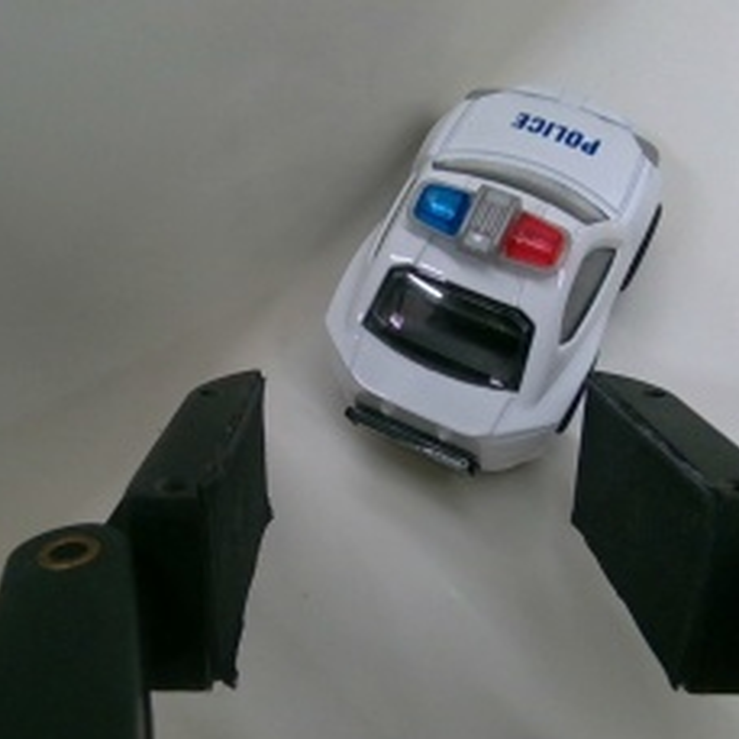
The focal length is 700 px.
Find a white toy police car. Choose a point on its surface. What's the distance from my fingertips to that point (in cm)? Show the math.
Where the fingertips would meet: at (418, 427), depth ~ 11.2 cm
White toy police car: at (498, 304), depth ~ 9.4 cm
Forward = object depth - fingertip depth = 9.4 - 11.2 = -1.8 cm
Right of the fingertips ~ 0.9 cm
Down from the fingertips ~ -1.7 cm
Straight-line distance = sqrt(forward**2 + right**2 + down**2) = sqrt((-1.8)**2 + 0.9**2 + (-1.7)**2) = 2.6 cm
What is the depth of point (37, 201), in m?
0.08
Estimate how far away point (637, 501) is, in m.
0.08
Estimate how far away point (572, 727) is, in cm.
11.5
